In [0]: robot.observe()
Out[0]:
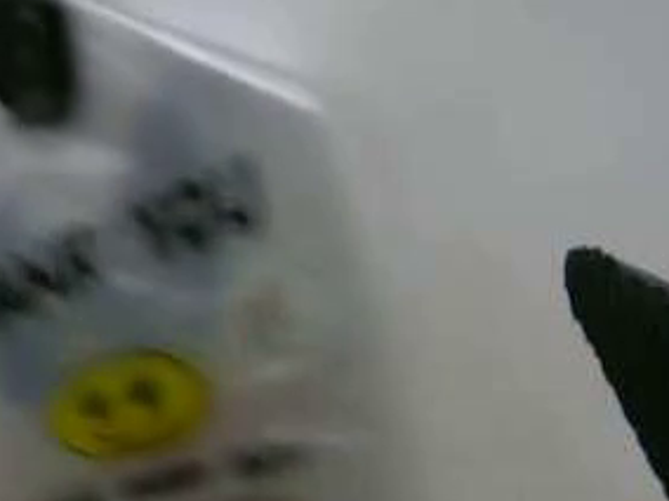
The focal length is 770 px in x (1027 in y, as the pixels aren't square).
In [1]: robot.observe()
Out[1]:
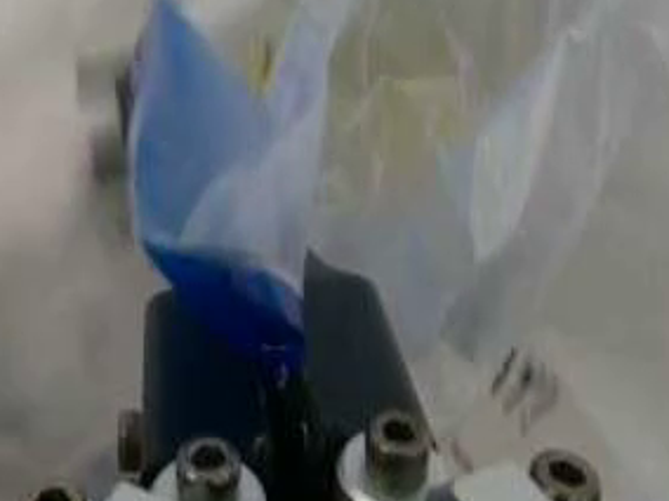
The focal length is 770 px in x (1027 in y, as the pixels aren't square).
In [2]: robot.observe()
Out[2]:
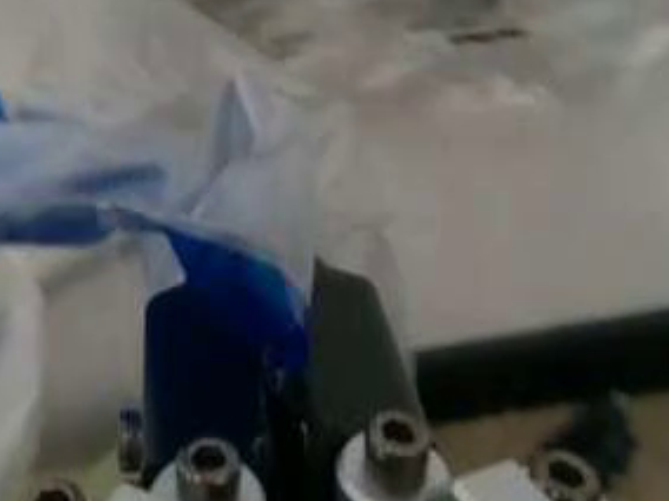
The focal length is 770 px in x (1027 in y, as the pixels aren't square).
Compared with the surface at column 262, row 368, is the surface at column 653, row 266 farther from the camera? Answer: yes
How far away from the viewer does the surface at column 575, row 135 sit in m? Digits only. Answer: 0.468
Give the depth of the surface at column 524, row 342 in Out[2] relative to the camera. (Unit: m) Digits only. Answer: 0.542
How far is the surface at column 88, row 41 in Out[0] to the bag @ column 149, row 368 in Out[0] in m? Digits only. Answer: 0.162
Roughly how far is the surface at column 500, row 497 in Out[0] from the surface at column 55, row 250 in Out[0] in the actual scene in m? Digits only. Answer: 0.310
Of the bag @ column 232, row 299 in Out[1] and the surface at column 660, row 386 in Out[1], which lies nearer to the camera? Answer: bag @ column 232, row 299 in Out[1]
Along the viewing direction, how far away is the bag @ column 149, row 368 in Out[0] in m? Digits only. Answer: 0.489
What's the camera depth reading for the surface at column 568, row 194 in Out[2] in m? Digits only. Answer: 0.487
